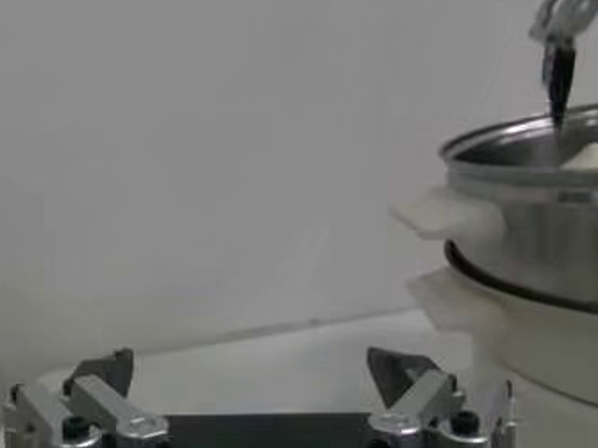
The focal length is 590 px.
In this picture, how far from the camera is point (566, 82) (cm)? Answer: 45.5 cm.
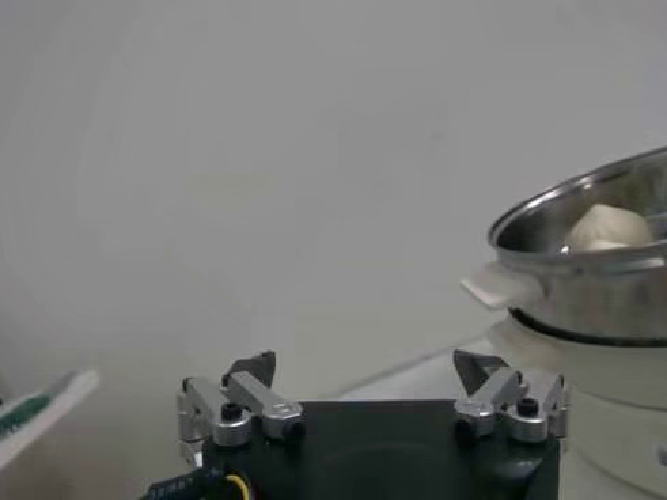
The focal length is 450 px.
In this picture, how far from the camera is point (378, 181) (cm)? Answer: 68.9 cm.
